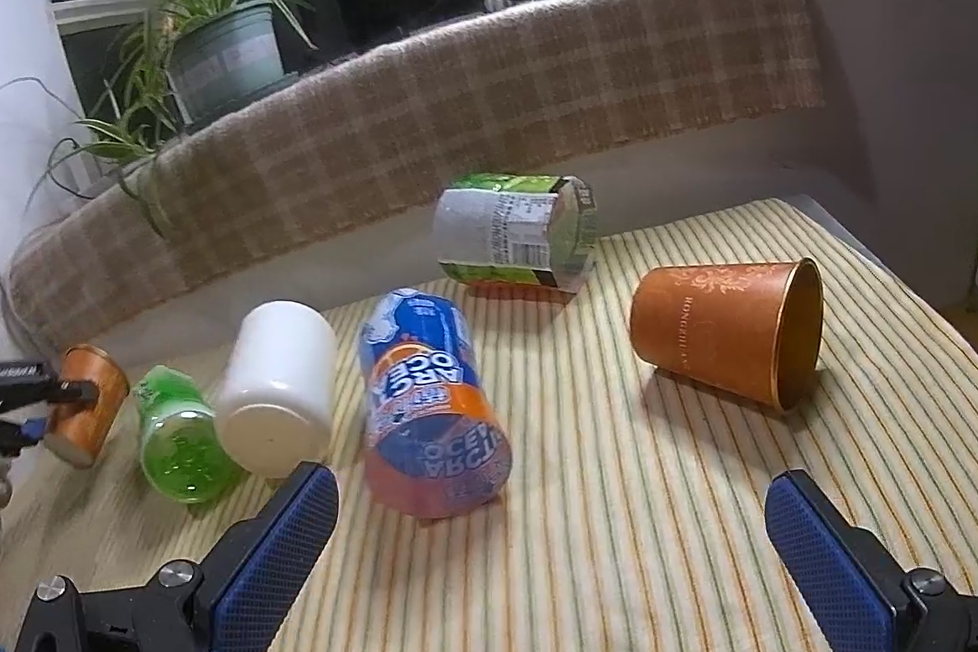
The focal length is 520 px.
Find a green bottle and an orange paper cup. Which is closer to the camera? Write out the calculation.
Green bottle: at (187, 465), depth ≈ 25.4 cm
Orange paper cup: at (741, 328), depth ≈ 21.4 cm
Compare the depths: 21.4 < 25.4
Closer to the camera: orange paper cup
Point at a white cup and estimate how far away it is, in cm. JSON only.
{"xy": [275, 393], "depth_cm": 24.7}
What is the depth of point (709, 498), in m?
0.210
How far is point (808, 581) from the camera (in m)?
0.081
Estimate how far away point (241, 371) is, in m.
0.256
